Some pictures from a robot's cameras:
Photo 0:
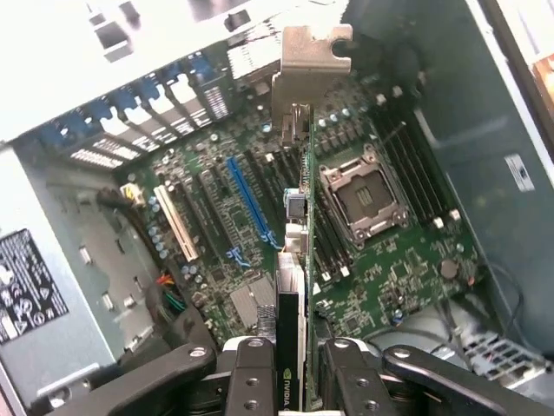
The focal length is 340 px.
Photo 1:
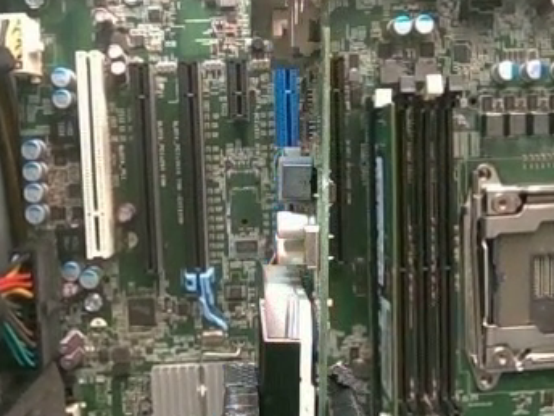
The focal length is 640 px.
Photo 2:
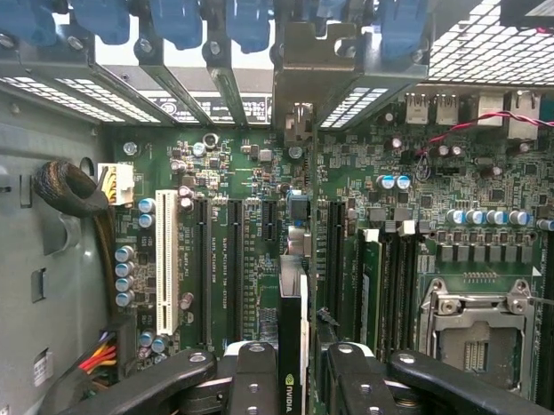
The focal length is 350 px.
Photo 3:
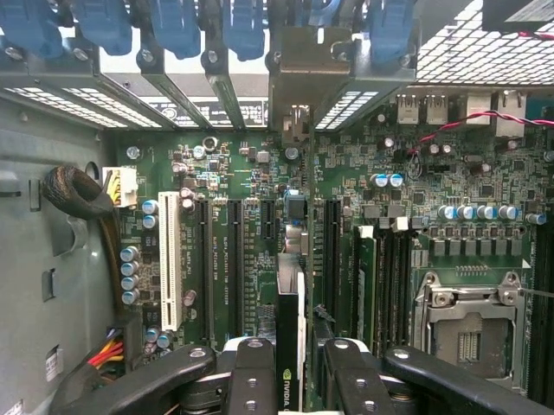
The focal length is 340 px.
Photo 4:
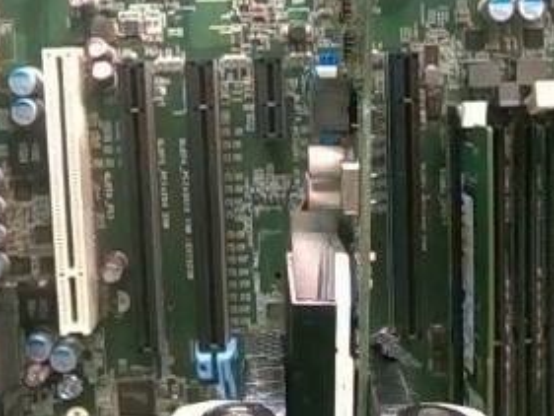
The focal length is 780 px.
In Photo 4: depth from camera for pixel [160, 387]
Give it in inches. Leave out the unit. 10.1
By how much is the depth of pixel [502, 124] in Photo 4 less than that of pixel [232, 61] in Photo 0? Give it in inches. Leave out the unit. 2.6
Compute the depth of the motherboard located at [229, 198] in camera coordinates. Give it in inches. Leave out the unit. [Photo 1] 11.0
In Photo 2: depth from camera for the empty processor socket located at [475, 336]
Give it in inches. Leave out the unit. 8.8
